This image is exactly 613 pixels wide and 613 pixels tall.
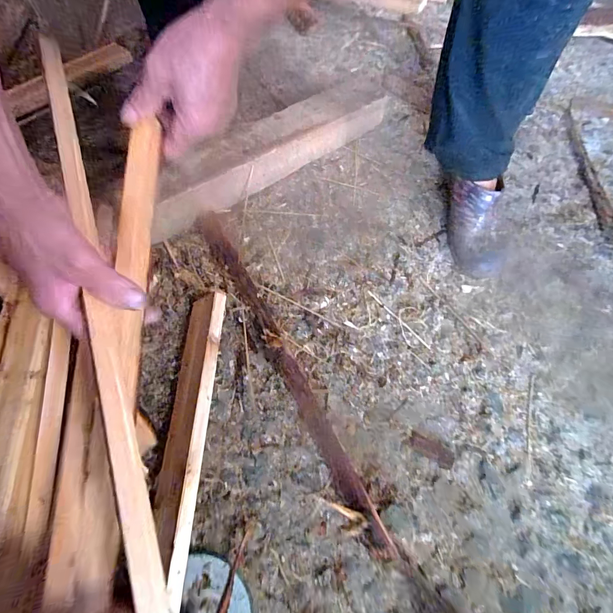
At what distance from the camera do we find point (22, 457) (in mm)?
307

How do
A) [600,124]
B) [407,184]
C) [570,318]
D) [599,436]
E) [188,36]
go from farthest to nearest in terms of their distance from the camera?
[600,124] → [407,184] → [570,318] → [599,436] → [188,36]

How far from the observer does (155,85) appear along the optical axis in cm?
27.7

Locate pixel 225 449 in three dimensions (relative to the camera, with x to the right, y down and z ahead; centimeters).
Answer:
(-9.5, 16.7, 41.2)

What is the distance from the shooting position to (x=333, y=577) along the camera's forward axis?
370 millimetres

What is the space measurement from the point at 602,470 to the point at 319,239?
452 mm

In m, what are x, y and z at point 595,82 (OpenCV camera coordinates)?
(0.551, -0.429, 0.693)

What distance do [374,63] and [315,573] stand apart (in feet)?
2.705

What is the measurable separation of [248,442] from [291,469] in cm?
5.8

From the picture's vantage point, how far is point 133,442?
0.230 m

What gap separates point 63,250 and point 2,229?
37 mm

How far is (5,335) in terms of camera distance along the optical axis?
0.353m

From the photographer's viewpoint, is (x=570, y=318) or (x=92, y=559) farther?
(x=570, y=318)

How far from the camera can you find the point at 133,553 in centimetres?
20.1

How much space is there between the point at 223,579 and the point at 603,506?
42.7 cm

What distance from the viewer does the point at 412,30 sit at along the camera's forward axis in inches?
28.63

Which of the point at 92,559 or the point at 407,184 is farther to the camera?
the point at 407,184

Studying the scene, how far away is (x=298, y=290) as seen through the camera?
494mm

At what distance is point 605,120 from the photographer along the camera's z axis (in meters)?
0.648

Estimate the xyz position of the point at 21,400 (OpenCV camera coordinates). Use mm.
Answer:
(-274, 90, 331)

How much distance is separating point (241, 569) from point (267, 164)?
504 millimetres

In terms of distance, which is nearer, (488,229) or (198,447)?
(198,447)

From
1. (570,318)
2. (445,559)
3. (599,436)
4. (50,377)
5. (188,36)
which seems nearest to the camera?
(188,36)
